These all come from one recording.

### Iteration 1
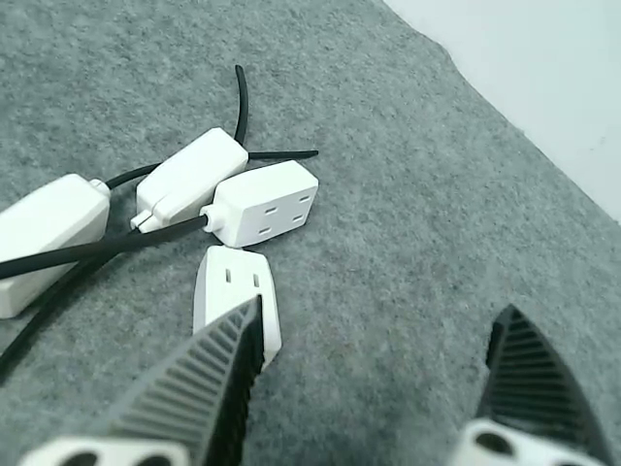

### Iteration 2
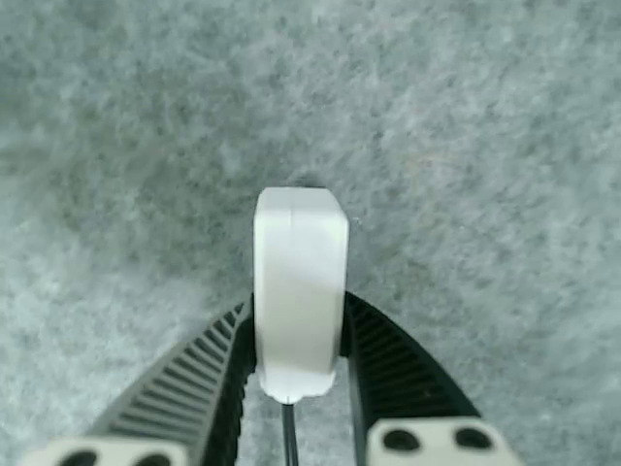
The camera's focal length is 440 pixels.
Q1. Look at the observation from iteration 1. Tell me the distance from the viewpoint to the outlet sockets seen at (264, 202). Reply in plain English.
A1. The range from the camera to the outlet sockets seen at (264, 202) is 18.4 cm.

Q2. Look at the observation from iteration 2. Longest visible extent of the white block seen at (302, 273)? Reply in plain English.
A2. The span of the white block seen at (302, 273) along its longest direction is 5.5 cm.

